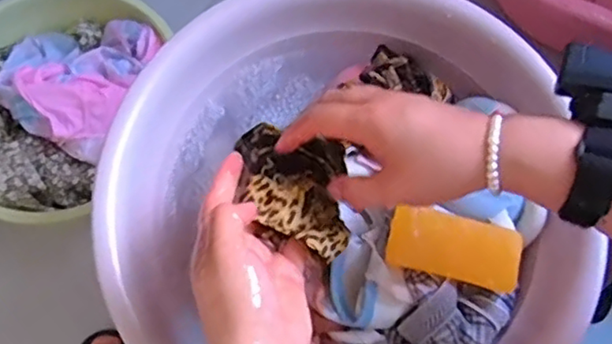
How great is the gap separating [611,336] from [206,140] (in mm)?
685

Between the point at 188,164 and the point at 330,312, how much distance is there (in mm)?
192

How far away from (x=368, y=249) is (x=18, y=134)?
22.10 inches

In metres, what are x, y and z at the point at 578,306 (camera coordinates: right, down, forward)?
(0.209, 0.102, 0.487)

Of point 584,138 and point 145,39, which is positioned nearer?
point 584,138

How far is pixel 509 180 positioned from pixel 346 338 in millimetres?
215

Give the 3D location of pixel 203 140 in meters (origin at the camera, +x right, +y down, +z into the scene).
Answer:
(-0.098, -0.031, 0.597)

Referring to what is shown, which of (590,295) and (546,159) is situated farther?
(590,295)

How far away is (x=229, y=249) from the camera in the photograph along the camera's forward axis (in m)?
0.38

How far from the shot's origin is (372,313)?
50.6 cm

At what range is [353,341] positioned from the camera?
0.52 m

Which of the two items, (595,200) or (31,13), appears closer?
(595,200)

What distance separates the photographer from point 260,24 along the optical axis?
1.893ft

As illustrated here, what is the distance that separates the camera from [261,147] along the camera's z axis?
47.7cm

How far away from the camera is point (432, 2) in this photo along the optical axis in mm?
556

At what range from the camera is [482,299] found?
51.7 centimetres

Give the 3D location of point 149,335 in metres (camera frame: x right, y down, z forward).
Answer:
(-0.119, 0.123, 0.486)

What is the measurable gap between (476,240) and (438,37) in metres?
0.19

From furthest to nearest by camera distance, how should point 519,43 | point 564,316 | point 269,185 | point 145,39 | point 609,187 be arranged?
point 145,39 → point 519,43 → point 564,316 → point 269,185 → point 609,187

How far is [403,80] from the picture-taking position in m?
0.55

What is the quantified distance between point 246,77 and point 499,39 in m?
0.24

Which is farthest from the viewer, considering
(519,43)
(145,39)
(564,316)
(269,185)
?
(145,39)

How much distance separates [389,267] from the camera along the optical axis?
511mm
